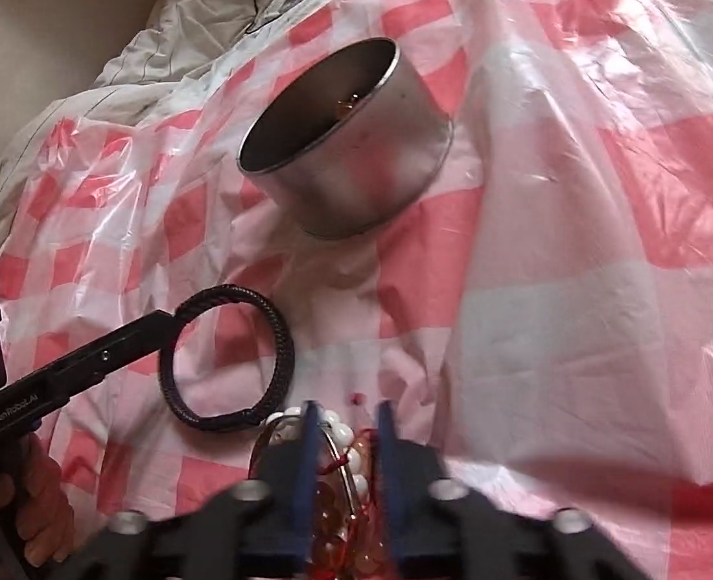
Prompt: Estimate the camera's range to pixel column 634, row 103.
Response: Close to 0.104 m.

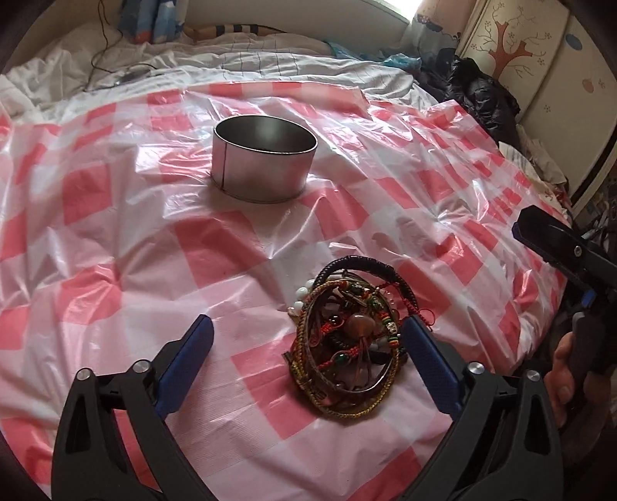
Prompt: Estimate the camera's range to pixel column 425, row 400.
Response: Close to 0.124 m.

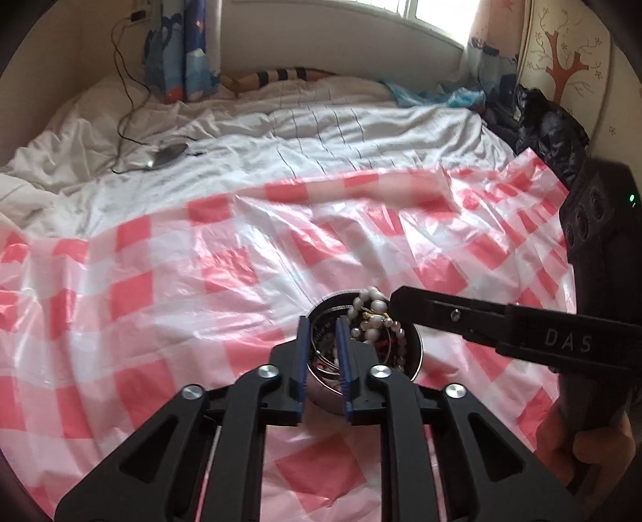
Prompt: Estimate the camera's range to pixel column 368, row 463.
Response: Close to 0.142 m.

